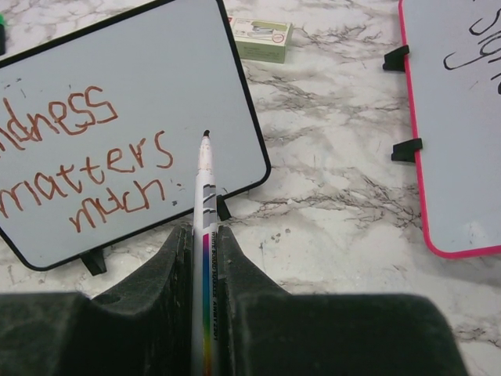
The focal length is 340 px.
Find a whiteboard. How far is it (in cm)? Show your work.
Location: (77, 179)
Endpoints: (58, 38), (136, 233)
Span in the image = √((136 - 58)² + (233 - 38)²) = 210 px
Actual span ≈ 20.6 cm
Distance = focal length × actual span / span in the image = 340 × 20.6 / 210 = 33.4 cm
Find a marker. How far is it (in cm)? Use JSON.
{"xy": [203, 266], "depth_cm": 12.7}
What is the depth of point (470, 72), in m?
0.36
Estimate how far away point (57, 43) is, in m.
0.29
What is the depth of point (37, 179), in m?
0.34
